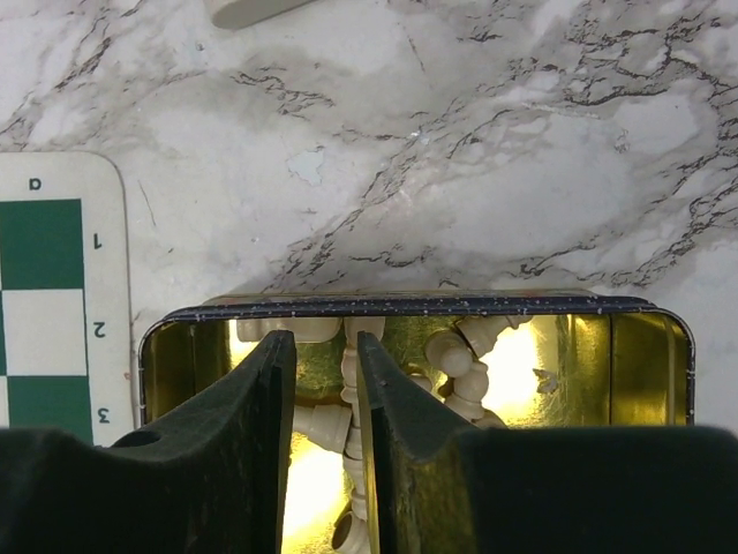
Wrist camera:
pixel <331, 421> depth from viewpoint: 19.0 centimeters.
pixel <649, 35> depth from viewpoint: 20.1 centimeters.
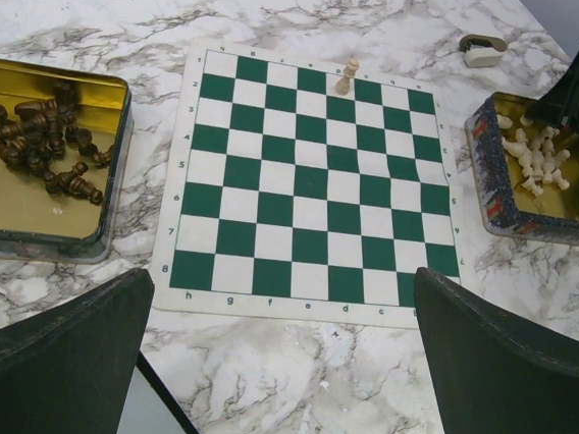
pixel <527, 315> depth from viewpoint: 46.7 centimeters.
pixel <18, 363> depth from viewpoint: 8.0 centimeters.
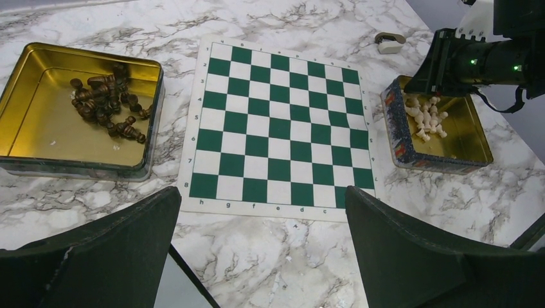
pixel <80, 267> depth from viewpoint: 7.3 centimeters.
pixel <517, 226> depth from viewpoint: 51.9 centimeters.
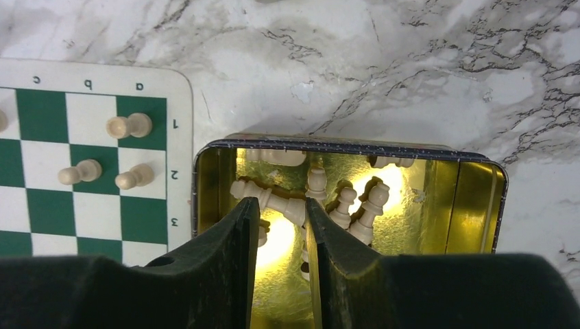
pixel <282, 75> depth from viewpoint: 20.4 centimeters.
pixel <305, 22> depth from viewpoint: 19.6 centimeters.
